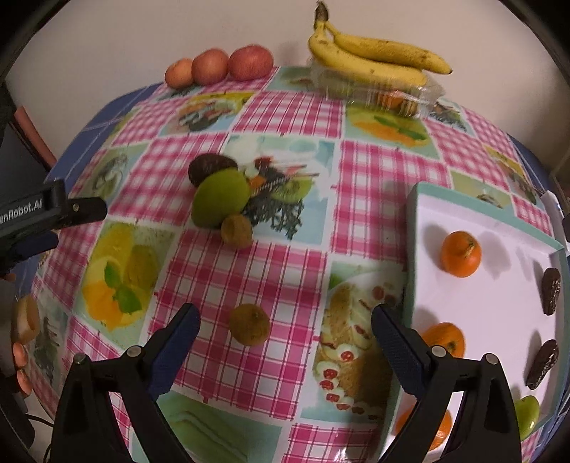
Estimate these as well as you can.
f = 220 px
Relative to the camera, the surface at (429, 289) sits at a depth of 0.138m.
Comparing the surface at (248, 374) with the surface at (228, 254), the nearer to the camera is the surface at (248, 374).
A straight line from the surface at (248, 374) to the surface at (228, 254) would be 0.091m long.
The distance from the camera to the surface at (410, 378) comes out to 0.062m.
